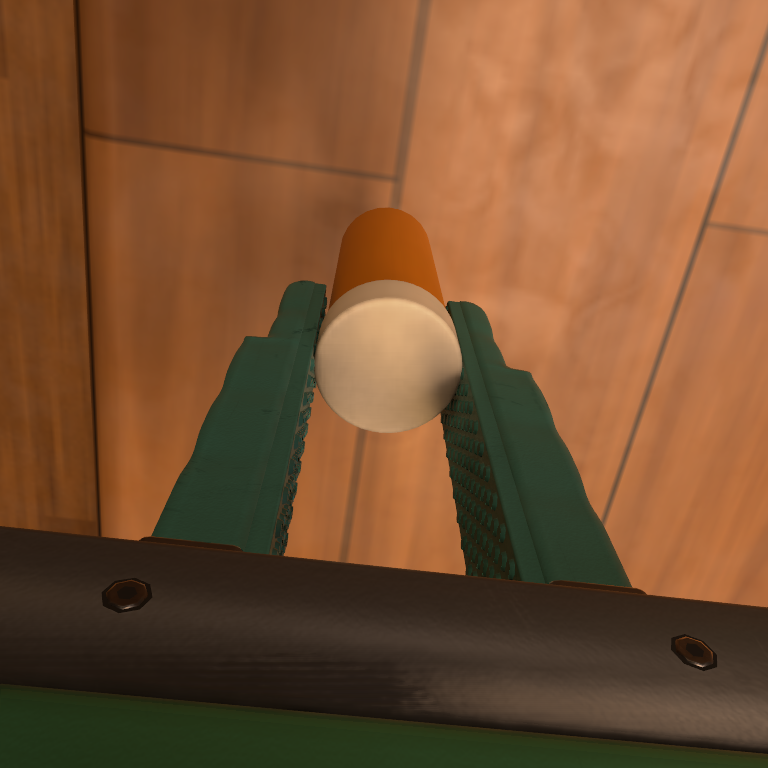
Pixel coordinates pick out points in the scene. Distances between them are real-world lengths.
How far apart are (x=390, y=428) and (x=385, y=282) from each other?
0.03 metres

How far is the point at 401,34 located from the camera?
266mm

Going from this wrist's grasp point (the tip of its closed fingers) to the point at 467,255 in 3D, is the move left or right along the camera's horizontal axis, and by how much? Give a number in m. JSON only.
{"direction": "right", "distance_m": 0.036}

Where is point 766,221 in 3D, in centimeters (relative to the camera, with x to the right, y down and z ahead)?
(16.1, -6.8, 29.7)

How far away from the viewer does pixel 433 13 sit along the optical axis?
26.3cm

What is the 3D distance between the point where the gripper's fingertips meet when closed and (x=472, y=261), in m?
0.11

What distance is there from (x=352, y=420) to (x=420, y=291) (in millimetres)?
34

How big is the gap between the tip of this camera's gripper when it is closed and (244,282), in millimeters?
120

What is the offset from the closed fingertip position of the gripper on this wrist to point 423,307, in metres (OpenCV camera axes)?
(0.009, -0.001, -0.052)

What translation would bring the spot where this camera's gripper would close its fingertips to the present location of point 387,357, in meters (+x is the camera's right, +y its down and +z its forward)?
(0.001, 0.010, -0.048)

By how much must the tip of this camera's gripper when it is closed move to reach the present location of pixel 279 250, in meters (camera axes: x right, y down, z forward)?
(-0.044, -0.041, 0.094)

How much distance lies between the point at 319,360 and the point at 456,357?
3.1cm

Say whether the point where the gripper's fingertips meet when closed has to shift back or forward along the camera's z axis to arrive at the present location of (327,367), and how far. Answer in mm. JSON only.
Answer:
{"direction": "back", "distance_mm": 47}

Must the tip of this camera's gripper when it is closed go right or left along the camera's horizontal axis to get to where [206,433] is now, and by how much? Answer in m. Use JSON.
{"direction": "left", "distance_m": 0.029}

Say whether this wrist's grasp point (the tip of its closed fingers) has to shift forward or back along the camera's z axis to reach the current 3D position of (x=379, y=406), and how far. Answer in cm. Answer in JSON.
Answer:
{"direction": "back", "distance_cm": 4.2}

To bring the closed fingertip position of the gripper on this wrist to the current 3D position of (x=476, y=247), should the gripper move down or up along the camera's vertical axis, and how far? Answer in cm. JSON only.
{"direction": "up", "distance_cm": 4.2}

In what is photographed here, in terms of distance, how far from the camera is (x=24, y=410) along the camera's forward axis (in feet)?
3.99

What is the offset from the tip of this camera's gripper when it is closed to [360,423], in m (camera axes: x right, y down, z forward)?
(-0.005, 0.025, -0.040)

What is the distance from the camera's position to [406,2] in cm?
26.1

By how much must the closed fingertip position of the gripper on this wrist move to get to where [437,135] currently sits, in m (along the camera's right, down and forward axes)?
(0.022, -0.083, 0.074)
